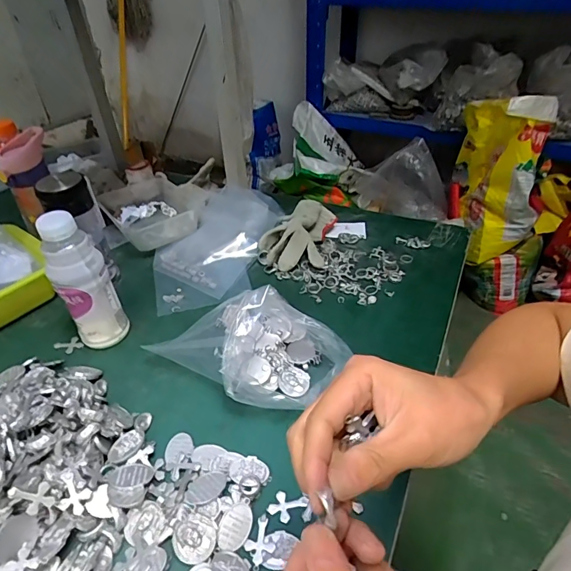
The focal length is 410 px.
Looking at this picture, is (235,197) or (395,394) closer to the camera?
(395,394)

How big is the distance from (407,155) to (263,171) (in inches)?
40.89

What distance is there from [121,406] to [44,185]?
1.064 ft

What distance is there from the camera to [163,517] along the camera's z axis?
1.302 ft

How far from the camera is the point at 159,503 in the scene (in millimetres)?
405

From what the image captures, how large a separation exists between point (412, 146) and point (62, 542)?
4.936 feet

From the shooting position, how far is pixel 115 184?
87.5 cm

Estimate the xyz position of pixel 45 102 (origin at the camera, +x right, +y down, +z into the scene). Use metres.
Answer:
(-1.242, -0.951, 2.151)

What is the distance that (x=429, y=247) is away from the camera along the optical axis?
73.8 cm

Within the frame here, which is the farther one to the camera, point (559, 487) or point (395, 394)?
point (559, 487)

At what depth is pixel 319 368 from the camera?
53.3 cm

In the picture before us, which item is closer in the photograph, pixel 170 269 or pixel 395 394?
pixel 395 394

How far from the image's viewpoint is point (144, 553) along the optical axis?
1.232ft

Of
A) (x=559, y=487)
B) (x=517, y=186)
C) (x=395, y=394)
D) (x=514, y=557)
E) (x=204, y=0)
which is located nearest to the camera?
(x=395, y=394)

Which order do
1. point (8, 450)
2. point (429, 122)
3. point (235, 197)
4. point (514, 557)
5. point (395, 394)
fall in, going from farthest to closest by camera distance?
point (429, 122) → point (514, 557) → point (235, 197) → point (8, 450) → point (395, 394)

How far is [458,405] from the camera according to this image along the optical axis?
0.700 feet

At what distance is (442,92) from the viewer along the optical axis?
1640 mm

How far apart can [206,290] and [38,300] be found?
0.24 m

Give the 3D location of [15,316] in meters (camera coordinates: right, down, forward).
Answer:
(-0.395, 0.045, 0.607)

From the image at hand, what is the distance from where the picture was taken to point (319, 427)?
0.651ft

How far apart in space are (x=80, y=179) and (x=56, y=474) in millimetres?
395

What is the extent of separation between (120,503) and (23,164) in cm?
57.3

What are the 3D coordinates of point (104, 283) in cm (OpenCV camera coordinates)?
(-23.5, -0.2, 53.8)
